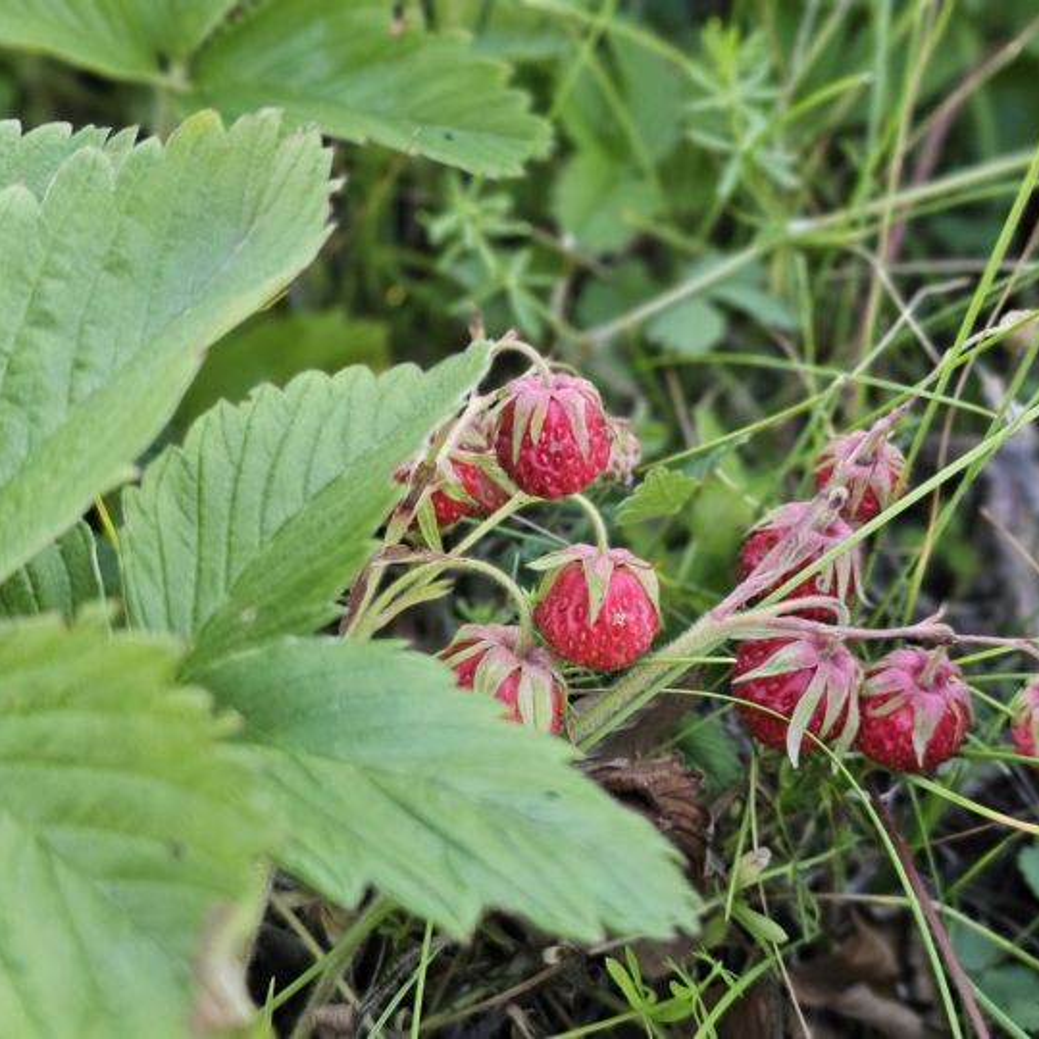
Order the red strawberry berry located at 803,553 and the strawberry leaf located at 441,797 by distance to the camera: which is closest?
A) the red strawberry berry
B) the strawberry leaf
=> B
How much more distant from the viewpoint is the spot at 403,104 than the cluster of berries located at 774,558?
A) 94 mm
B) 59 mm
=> B
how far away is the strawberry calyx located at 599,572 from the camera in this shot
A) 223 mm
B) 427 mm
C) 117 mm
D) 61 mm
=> A
